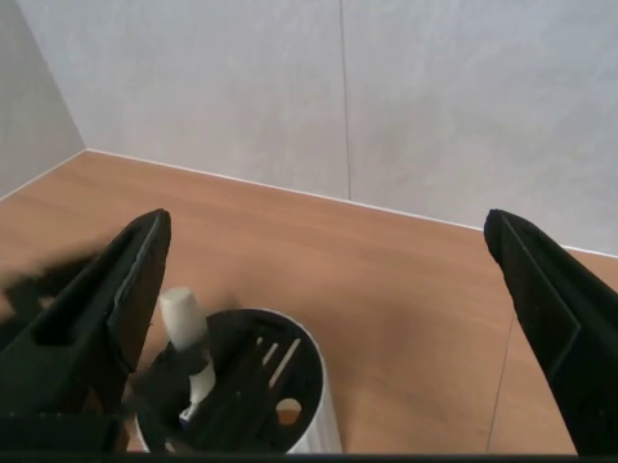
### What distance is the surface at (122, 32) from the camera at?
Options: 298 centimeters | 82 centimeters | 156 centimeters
82 centimeters

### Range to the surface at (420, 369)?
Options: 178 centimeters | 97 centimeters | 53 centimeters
53 centimeters

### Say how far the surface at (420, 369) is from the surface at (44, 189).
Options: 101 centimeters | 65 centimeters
101 centimeters

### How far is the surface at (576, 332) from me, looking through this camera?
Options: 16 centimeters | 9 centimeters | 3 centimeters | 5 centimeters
9 centimeters

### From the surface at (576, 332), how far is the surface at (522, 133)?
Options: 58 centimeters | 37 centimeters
58 centimeters

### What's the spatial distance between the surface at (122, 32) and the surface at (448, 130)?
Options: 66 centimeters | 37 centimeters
66 centimeters

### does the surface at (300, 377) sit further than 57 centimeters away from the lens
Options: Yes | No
No

